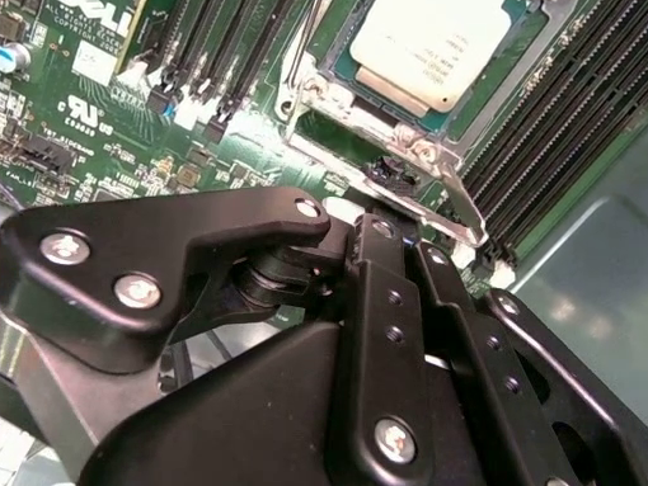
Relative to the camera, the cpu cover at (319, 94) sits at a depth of 6.9 in.
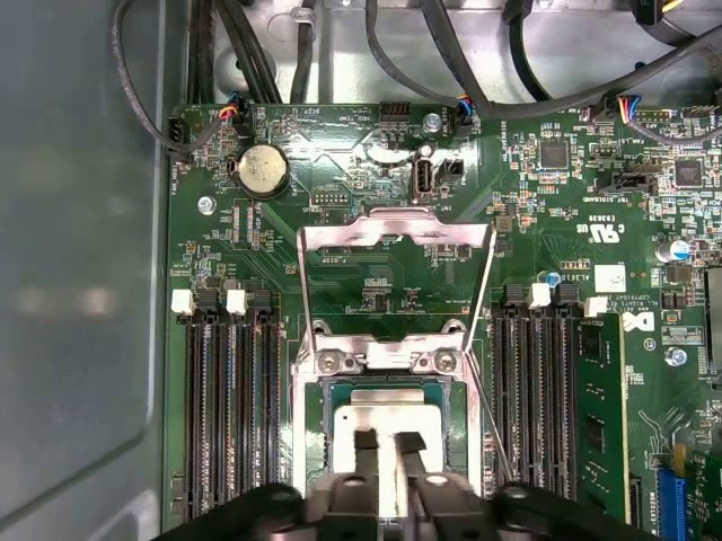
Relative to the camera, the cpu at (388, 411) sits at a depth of 6.7 in.
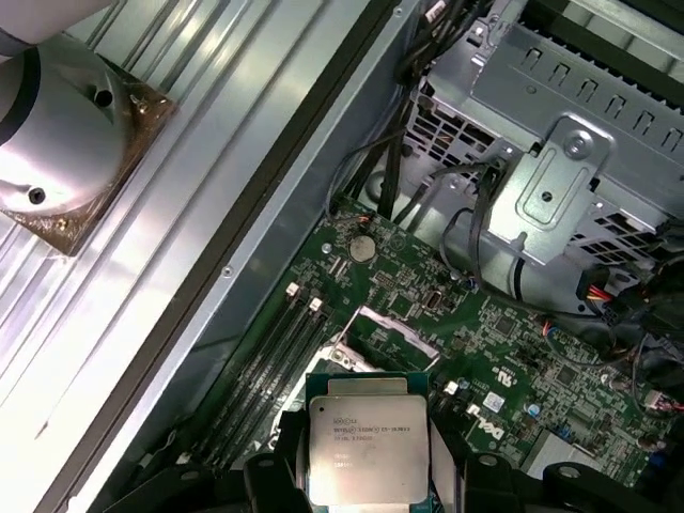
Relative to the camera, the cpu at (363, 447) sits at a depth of 5.7 in.
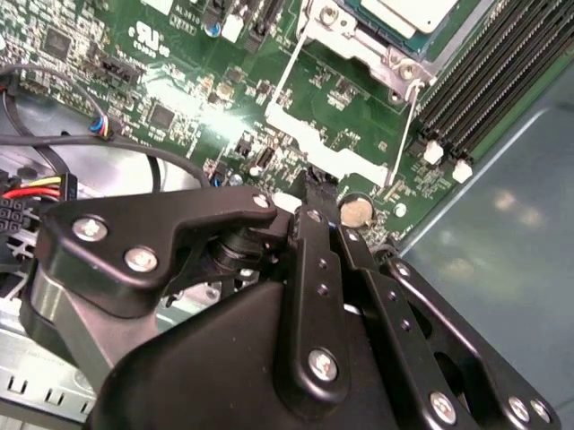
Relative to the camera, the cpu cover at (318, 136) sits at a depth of 7.7 in.
